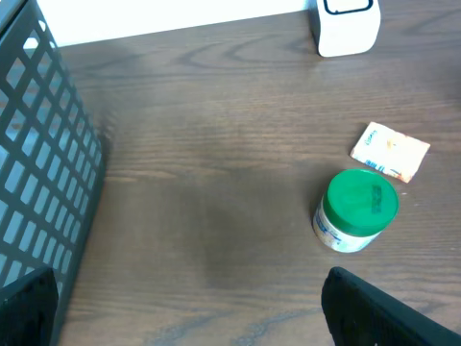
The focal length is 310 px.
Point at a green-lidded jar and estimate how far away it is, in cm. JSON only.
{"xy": [356, 210], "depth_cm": 30.4}
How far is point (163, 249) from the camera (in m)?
0.40
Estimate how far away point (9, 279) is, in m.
0.26
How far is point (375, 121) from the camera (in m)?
0.44
